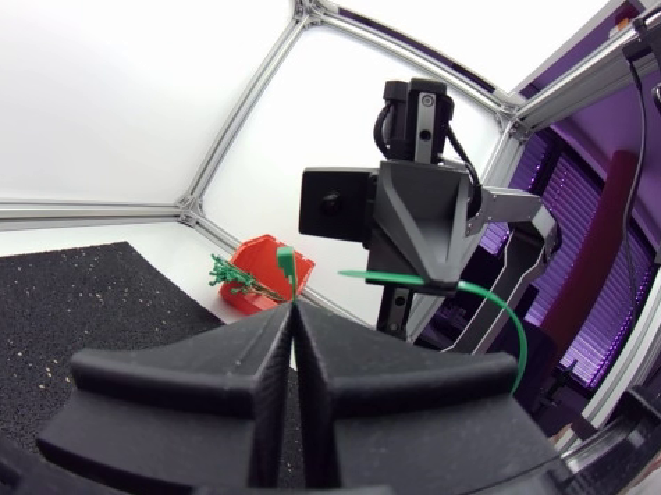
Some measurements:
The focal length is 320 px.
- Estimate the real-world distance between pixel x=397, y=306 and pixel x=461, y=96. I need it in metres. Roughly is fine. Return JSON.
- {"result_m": 0.83}
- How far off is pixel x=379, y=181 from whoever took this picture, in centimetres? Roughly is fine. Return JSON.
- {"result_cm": 16}
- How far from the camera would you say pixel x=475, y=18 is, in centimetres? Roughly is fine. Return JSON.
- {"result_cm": 51}
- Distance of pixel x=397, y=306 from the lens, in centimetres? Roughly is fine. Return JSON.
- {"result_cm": 20}
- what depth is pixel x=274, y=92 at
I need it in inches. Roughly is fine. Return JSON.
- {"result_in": 33}
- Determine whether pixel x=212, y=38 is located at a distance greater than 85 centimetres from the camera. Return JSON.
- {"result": false}
